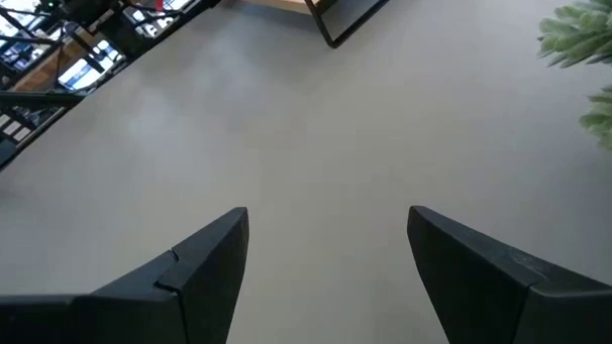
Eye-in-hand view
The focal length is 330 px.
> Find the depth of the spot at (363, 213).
Somewhere near 18.9 centimetres.
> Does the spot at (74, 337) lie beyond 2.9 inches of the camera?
nope
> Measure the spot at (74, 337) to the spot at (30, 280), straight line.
Roughly 39.6 centimetres.
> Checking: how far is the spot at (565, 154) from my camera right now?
Depth: 15.3 centimetres.
